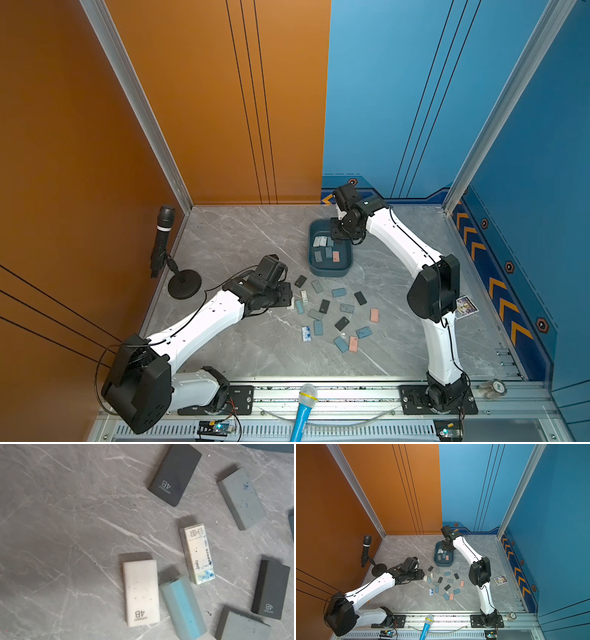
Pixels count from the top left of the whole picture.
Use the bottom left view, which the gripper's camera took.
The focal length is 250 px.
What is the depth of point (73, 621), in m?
0.18
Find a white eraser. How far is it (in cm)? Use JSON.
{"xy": [140, 593], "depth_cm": 18.1}
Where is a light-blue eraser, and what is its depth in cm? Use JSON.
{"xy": [182, 613], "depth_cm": 18.6}
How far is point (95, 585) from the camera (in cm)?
18.2
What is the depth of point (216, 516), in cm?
21.1
